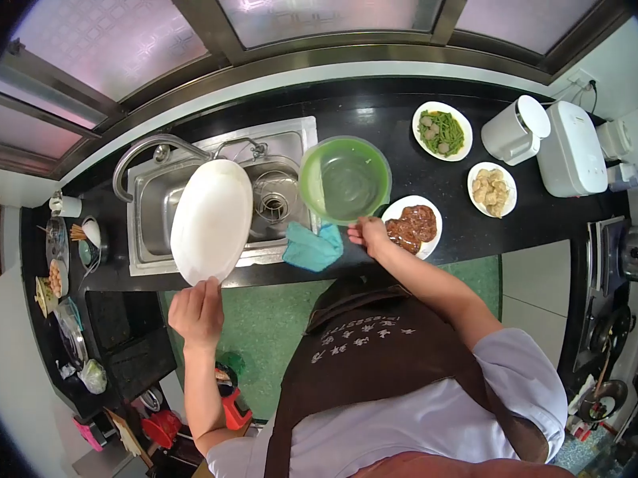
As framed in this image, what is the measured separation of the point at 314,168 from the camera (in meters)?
0.687

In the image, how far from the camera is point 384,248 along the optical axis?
50.6cm

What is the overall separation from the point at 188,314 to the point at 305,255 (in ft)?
1.391

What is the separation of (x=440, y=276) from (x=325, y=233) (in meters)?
0.366

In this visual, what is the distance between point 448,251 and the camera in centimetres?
66.3

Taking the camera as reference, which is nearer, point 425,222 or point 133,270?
point 425,222

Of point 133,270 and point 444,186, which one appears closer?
point 444,186

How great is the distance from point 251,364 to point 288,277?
1.076 metres

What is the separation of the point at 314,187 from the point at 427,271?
0.400 metres

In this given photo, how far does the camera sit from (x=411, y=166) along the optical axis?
69.2 cm

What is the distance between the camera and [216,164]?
1.201ft

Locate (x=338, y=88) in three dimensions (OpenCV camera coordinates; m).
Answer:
(0.055, -0.469, 0.662)

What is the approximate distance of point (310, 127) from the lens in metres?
0.699

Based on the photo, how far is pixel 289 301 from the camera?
1490mm

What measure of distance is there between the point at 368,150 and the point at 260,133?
13.88 inches

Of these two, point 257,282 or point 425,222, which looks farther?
point 257,282

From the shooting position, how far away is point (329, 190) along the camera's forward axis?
2.300ft

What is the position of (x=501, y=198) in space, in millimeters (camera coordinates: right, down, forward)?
(545, -121, 580)

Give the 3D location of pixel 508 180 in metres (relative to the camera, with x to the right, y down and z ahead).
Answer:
(0.623, -0.195, 0.616)

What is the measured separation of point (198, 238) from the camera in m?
0.364

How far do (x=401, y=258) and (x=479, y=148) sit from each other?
545 millimetres
